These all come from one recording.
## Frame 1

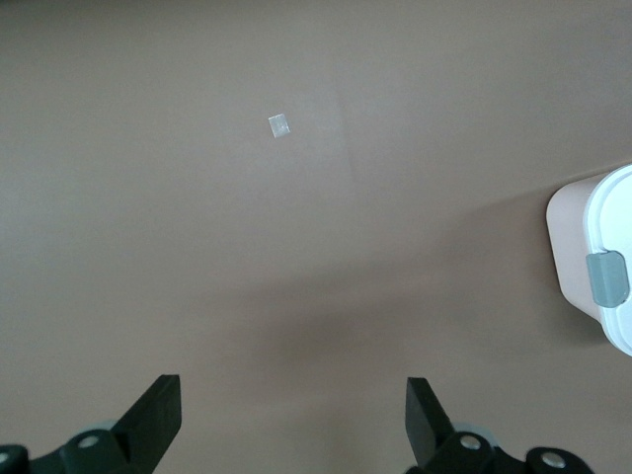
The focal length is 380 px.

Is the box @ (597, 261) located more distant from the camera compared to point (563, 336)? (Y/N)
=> N
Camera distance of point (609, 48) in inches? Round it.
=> 21 in
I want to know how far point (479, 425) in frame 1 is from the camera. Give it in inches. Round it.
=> 25 in
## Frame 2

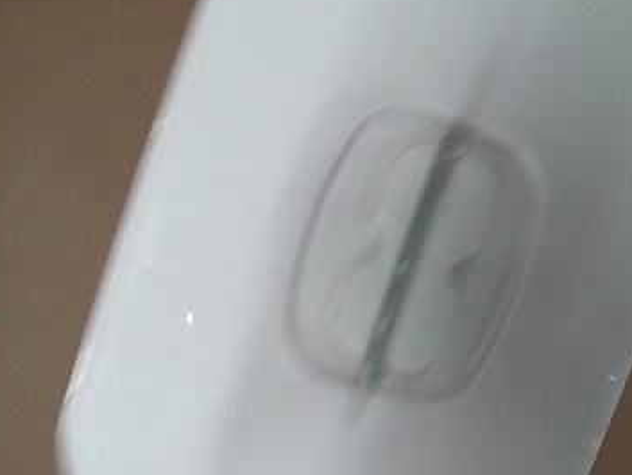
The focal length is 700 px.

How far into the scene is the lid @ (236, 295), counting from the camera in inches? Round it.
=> 12 in
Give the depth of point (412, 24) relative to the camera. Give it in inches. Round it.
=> 12 in
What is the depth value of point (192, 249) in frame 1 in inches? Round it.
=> 24 in
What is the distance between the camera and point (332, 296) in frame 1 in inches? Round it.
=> 24 in
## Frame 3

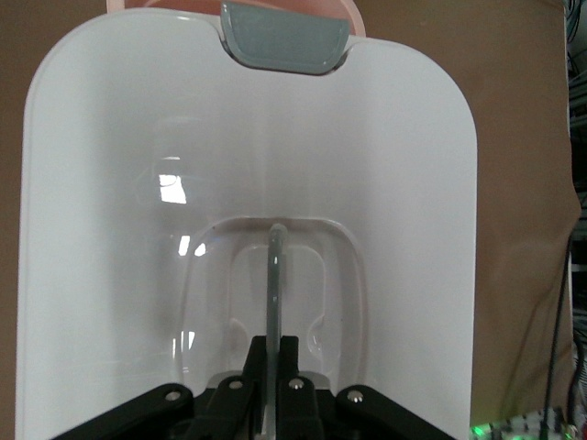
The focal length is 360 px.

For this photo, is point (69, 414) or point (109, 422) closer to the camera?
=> point (109, 422)
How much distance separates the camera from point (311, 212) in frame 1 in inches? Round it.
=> 23 in
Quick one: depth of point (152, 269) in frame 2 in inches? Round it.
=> 11 in
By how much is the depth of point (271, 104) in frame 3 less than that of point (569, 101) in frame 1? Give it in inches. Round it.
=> 14 in
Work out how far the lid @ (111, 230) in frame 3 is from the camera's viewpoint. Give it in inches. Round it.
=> 7 in
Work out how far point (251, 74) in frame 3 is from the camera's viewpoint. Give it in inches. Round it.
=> 7 in
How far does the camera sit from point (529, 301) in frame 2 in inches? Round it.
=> 12 in
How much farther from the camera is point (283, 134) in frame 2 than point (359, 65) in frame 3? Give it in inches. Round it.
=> 4 in
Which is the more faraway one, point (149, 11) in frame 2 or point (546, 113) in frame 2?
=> point (149, 11) in frame 2
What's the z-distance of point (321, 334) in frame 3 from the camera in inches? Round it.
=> 8 in
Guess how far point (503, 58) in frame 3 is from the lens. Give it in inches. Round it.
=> 25 in
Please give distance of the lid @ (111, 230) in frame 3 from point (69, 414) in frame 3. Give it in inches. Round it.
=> 3 in
